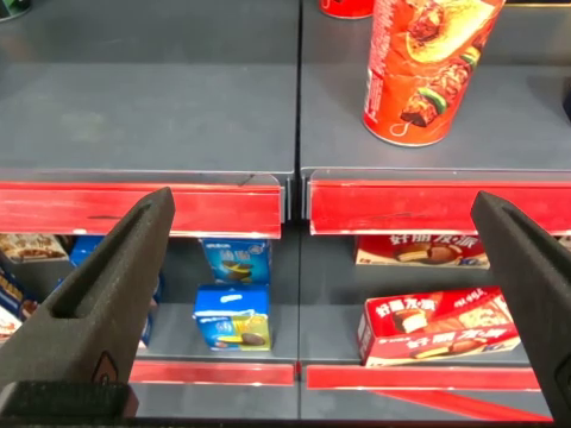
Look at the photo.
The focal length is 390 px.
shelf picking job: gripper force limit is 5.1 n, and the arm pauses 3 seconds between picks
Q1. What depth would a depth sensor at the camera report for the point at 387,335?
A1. About 49.6 cm.

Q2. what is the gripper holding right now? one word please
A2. nothing

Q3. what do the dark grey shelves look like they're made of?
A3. painted metal, it seems

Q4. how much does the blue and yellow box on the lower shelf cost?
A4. can't tell from the photo

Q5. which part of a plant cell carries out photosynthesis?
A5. the chloroplast

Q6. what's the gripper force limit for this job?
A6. the gripper force limit is 5.1 n.

